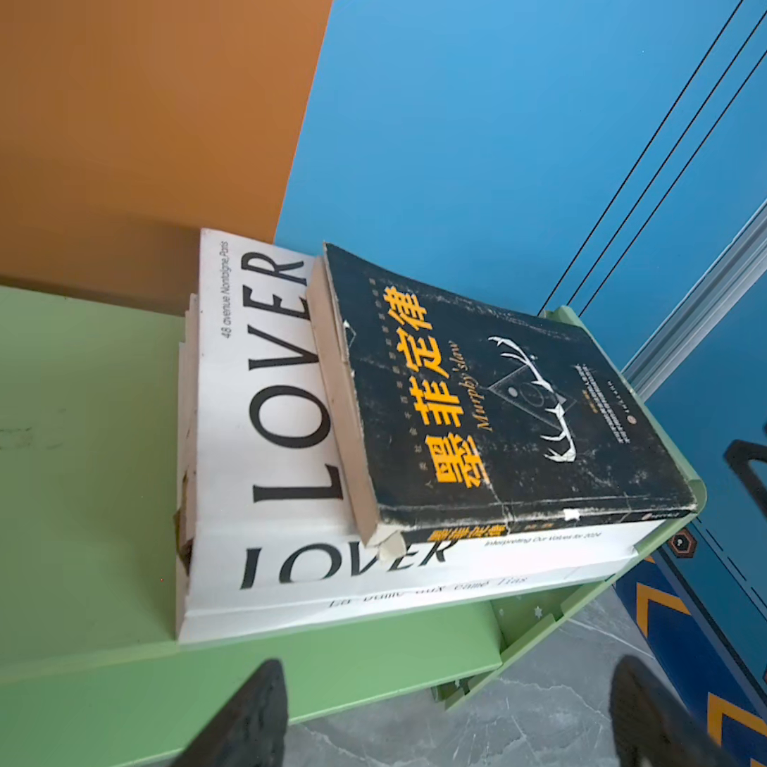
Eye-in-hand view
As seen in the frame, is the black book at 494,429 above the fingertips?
Yes.
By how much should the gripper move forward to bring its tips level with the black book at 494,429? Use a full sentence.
Moving straight along its axis, the tool tip reaches the level of the black book at 494,429 after 0.145 meters.
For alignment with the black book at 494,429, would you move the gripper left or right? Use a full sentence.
Horizontally, the black book at 494,429 is offset from the gripper to the right.
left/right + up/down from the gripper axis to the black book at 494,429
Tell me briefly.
Move the gripper 0.024 meters right and 0.024 meters down.
